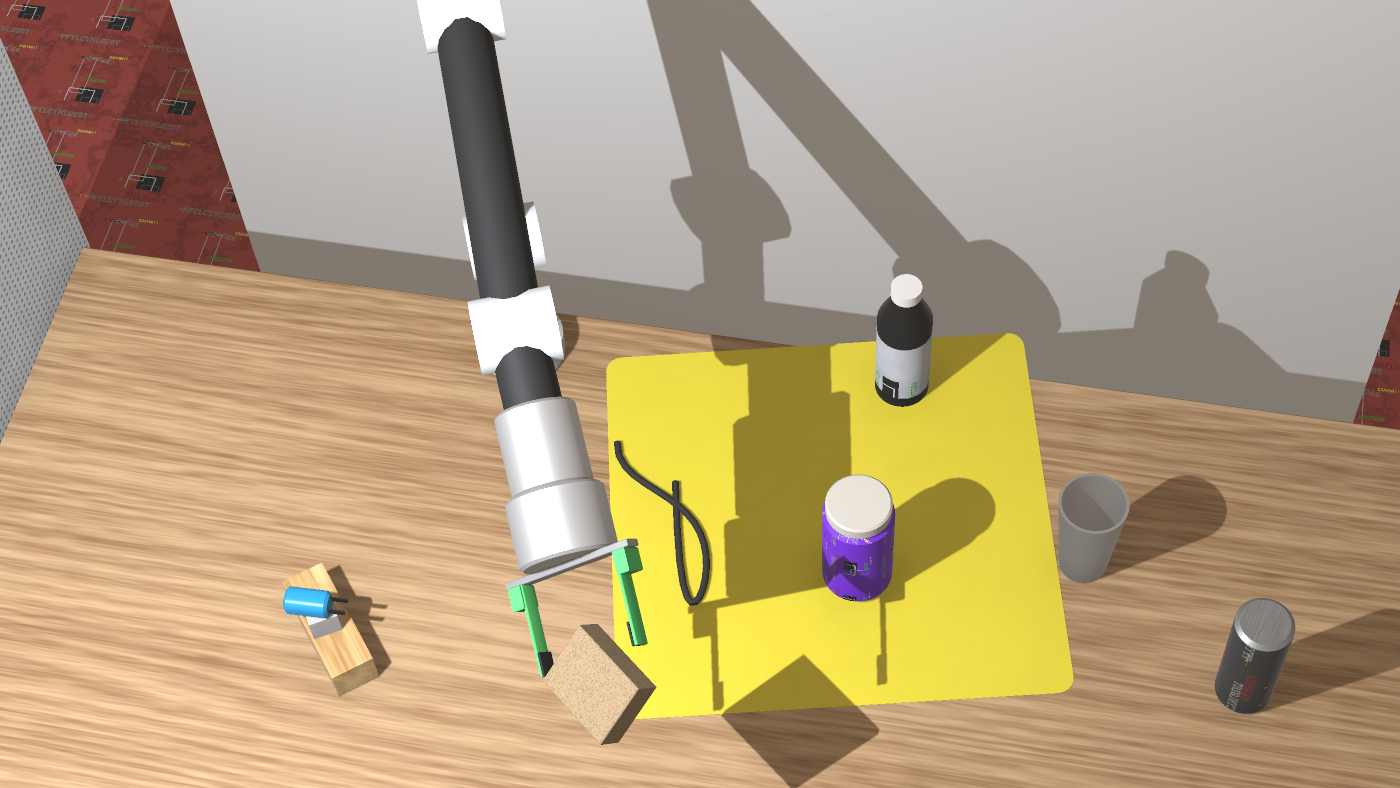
(1) Estimate depth: the can near x=1254, y=655.
Solution: 208 centimetres
(2) From where this photo was taken, how far away is the jar near x=858, y=538?
Solution: 215 centimetres
(3) Find the depth of the plug near x=310, y=602.
Solution: 218 centimetres
(4) Given point x=1257, y=238 and point x=1104, y=547, return the one closer to the camera.
Solution: point x=1104, y=547
(5) Please tell me the depth of the cup near x=1089, y=524 as seen from the camera.
Solution: 225 centimetres
(6) Is point x=1114, y=87 or is point x=538, y=466 the farther one from the camera?
Solution: point x=1114, y=87
